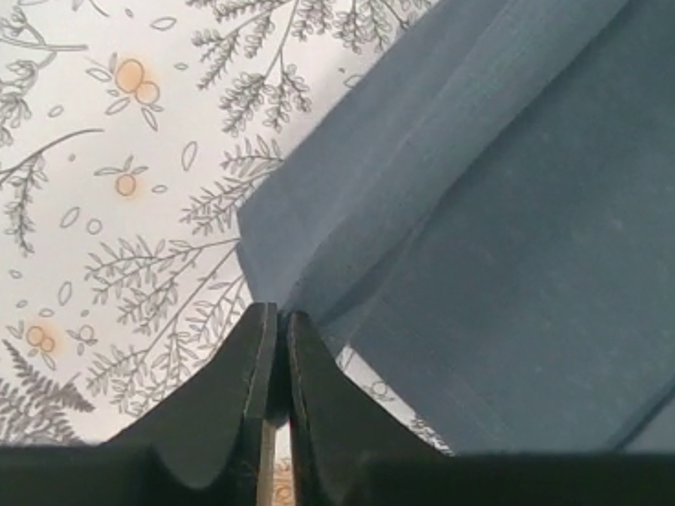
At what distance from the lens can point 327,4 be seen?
10.03 inches

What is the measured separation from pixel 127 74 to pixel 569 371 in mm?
196

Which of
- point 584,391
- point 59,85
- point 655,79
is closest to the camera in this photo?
point 655,79

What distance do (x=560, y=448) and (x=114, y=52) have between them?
0.724 ft

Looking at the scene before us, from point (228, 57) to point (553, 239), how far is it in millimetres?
133

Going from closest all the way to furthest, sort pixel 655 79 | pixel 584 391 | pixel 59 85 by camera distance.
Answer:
pixel 655 79
pixel 584 391
pixel 59 85

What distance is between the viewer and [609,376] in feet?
0.833

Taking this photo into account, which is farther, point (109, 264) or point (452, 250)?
point (109, 264)

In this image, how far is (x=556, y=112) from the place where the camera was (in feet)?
0.770

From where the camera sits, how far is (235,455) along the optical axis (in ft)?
0.244

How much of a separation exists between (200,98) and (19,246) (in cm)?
10.2

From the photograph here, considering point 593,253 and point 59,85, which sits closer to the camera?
point 593,253

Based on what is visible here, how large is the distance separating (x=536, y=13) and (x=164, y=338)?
18.9 cm

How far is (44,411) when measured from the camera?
0.302 meters

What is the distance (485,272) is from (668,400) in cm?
7.7

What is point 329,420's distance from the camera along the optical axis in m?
0.087

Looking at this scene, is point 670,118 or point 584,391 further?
point 584,391

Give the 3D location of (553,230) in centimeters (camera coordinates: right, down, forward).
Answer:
(7.1, -0.8, 24.6)

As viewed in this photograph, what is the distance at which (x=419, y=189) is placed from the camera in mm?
161

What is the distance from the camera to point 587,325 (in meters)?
0.251

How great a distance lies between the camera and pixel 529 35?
163mm

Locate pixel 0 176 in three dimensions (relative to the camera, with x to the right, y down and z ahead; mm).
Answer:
(-140, -32, 288)

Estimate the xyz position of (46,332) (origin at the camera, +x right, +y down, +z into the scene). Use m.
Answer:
(-0.123, 0.034, 0.295)
